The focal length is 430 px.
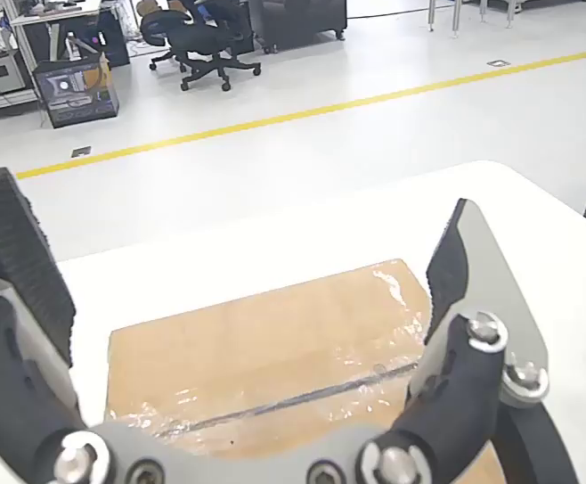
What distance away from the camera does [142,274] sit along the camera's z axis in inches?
14.63

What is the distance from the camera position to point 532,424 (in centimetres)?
8.7

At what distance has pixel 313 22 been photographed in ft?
8.491

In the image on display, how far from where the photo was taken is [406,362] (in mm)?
293

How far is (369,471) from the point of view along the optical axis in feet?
0.206

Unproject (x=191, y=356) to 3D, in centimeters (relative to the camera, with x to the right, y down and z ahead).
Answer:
(-7.1, 8.0, 30.3)

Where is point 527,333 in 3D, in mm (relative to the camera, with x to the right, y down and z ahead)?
(48, 19, 96)

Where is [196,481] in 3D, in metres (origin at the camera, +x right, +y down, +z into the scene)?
(-0.013, 0.033, 0.061)

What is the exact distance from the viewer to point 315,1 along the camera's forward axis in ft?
8.294

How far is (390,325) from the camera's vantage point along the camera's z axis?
0.313 metres

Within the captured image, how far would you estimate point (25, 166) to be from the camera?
1.695m

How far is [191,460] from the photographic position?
6.3cm
